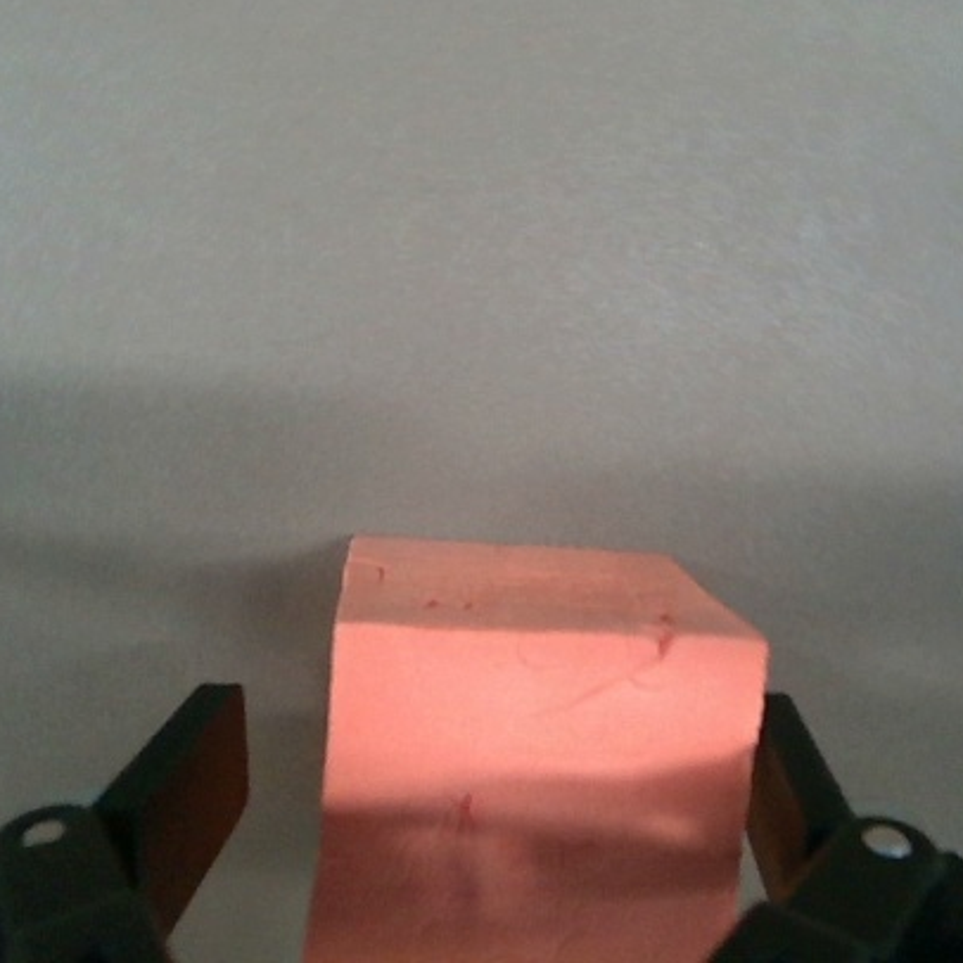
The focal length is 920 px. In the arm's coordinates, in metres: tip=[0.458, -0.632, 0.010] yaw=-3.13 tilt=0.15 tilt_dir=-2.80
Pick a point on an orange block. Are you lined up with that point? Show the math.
Orange block: at (534, 736)
Going straight down, the gripper lands at: (495, 751)
Gap right in the image ≈ 0.002 m
Gap up in the image ≈ 0.019 m
Image right, in the arm's axes = (cos(yaw), sin(yaw)) = (cos(-3.13), sin(-3.13)) = (-1.000, -0.012)
Image up, in the arm's axes = (-sin(yaw), cos(yaw)) = (0.012, -1.000)
Move = gap right × image right + gap up × image up = 0.002 × (-1.000, -0.012) + 0.019 × (0.012, -1.000) = (-0.002, -0.019) m
Goal = tip + move = (0.458, -0.632) + (-0.002, -0.019) = (0.456, -0.651) m
Length of the move = √((-0.002)² + (-0.019)²) = 0.019 m
Lined up (within 0.02 m)? 0.019 < 0.02, so yes
